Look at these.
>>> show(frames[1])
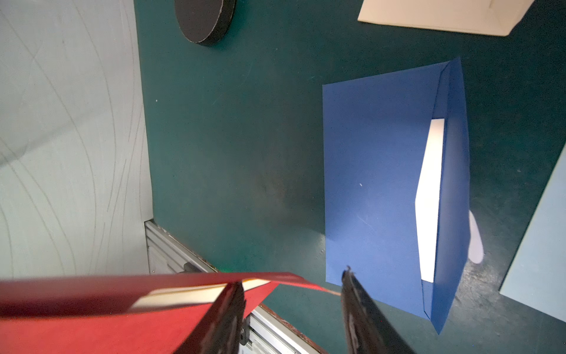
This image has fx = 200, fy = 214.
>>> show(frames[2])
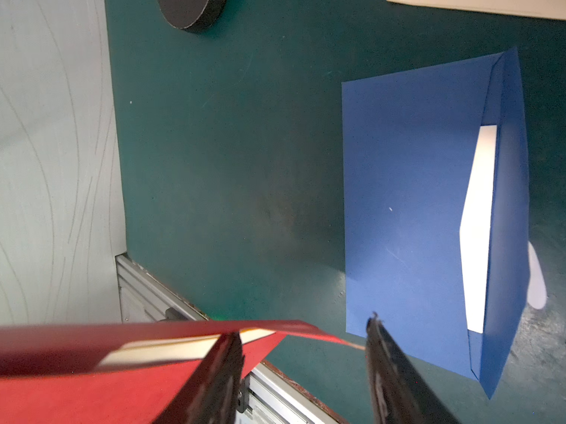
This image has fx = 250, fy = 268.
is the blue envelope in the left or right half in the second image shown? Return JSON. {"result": "right"}
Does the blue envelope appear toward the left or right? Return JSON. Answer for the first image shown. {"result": "right"}
